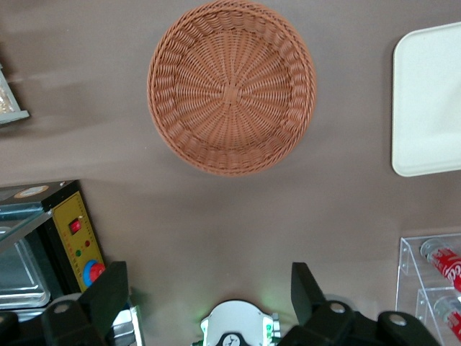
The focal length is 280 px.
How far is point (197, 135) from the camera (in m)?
0.55
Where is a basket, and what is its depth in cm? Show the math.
Pixel: (232, 86)
Endpoints: (147, 88), (315, 88)
Size in the image = 315 − 147 = 168 px
Real size ≈ 28.9 cm
Depth = focal length × real size ÷ size in the image = 280 × 28.9 ÷ 168 = 48.2 cm
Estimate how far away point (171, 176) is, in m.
0.60
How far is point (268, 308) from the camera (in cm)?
71.1
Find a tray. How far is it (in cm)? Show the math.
Pixel: (425, 101)
Endpoints: (426, 29), (426, 174)
Size in the image = 174 − 29 = 145 px
Real size ≈ 26.8 cm
Depth = focal length × real size ÷ size in the image = 280 × 26.8 ÷ 145 = 51.8 cm
